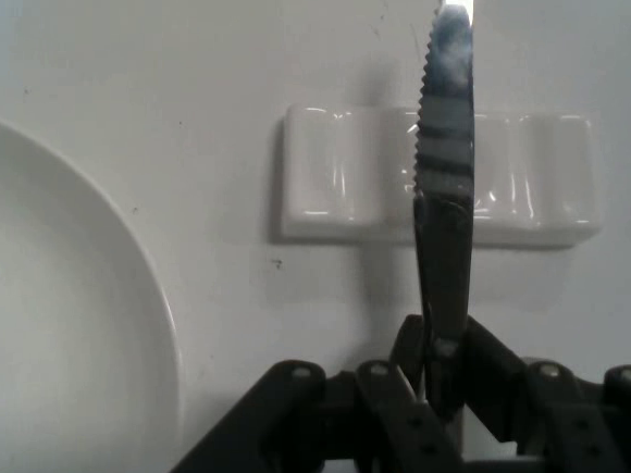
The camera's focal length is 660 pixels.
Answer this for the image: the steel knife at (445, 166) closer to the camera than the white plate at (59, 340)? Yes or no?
yes

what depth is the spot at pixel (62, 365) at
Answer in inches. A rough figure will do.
about 8 inches

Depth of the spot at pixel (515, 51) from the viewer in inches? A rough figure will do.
about 9 inches

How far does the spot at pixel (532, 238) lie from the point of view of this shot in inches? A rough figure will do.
about 9 inches

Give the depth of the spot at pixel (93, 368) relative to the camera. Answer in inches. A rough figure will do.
about 8 inches

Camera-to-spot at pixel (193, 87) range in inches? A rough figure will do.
about 9 inches

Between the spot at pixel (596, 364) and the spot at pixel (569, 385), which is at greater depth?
the spot at pixel (596, 364)

